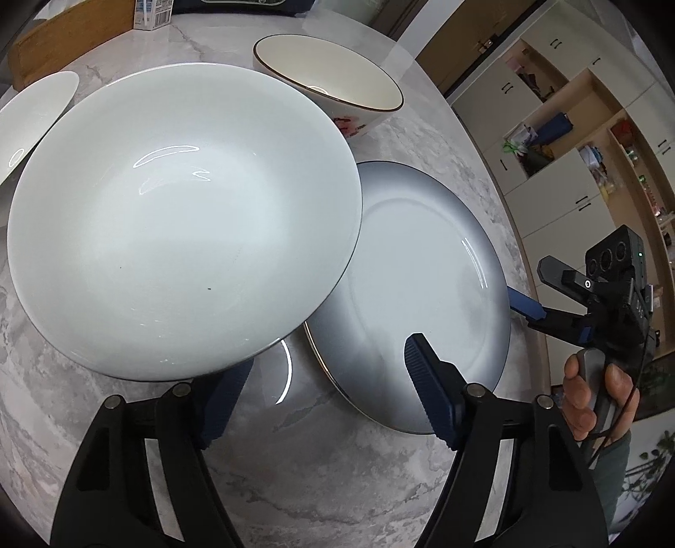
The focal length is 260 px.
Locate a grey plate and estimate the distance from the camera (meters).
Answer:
(422, 287), 0.191 meters

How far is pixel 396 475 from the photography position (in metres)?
0.14

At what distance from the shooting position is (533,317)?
20.2cm

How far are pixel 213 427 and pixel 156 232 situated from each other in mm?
109

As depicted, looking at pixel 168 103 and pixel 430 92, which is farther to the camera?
pixel 430 92

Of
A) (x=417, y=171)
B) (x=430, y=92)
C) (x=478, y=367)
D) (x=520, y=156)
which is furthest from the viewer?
(x=520, y=156)

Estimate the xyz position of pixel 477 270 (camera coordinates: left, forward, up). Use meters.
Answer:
(-0.143, 0.223, -0.001)

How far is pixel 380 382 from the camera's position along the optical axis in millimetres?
144

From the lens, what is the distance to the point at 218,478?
9.9 centimetres

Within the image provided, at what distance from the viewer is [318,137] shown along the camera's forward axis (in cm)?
12.9

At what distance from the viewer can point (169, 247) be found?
12.2cm

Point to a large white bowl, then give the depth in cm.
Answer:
[182, 211], 13.0 cm

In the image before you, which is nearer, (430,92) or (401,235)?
(401,235)

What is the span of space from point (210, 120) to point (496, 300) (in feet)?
0.94

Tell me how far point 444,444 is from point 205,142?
281 mm

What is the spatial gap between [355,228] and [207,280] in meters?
0.08

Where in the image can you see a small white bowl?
[30,114]

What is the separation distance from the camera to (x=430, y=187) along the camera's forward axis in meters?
0.23

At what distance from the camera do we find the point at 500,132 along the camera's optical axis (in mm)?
1922

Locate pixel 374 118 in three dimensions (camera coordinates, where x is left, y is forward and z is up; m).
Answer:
(-0.033, 0.165, 0.110)
